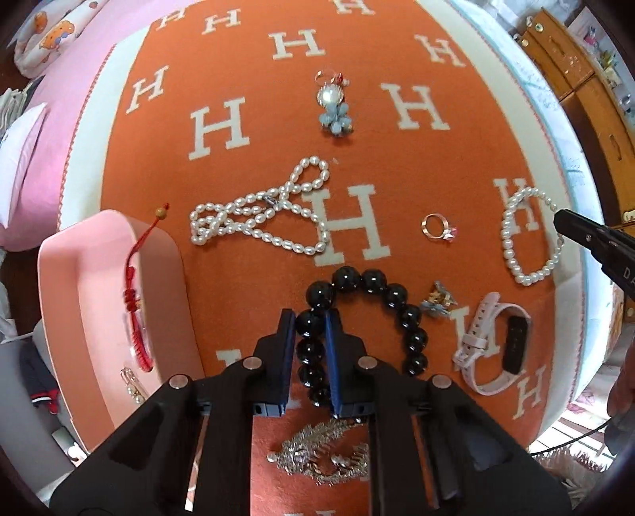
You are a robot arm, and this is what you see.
what is distance of the orange blanket at column 258, row 59 to the camera
A rough figure will do. Spell it out. Answer: one hundred sixty-two millimetres
what is distance of the pink watch at column 492, row 349 to the camera
A rough figure will do. Spell it out. Answer: one hundred thirty-five millimetres
what is distance of the blue flower brooch at column 335, row 111 to the camera
A rough figure will do. Spell it out. Answer: one hundred forty millimetres
what is distance of the silver brooch at column 321, row 453 to the camera
A rough figure will do. Spell it out. Answer: one hundred seventeen millimetres
what is distance of the small blue-gold clip at column 438, row 303 to the camera
A rough figure will do. Spell it out. Answer: one hundred thirty millimetres
what is distance of the surface at column 458, row 77 to the camera
A rough figure will do. Spell it out. Answer: one hundred sixty-one millimetres
